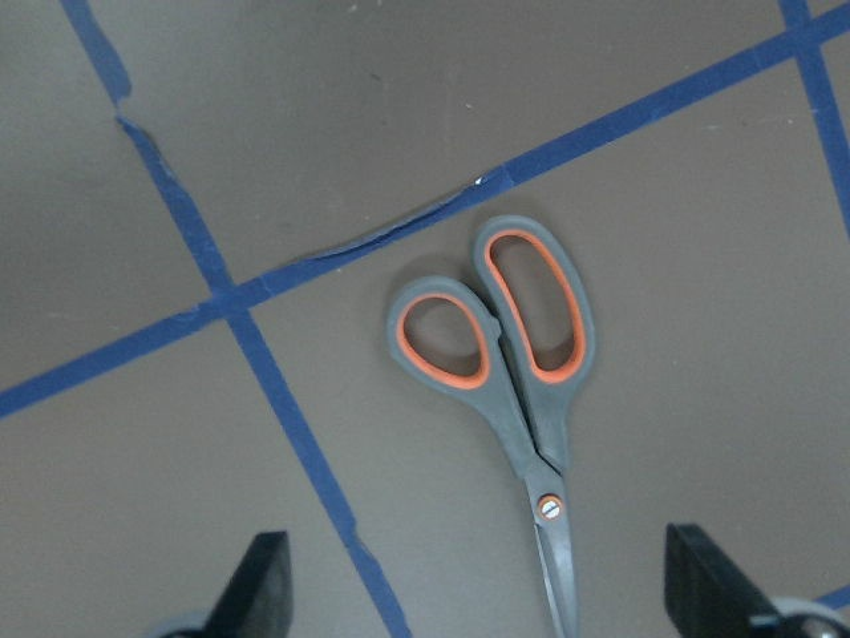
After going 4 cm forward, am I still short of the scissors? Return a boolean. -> true
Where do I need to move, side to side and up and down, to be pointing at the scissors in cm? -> Move 2.1 cm right and 2.2 cm up.
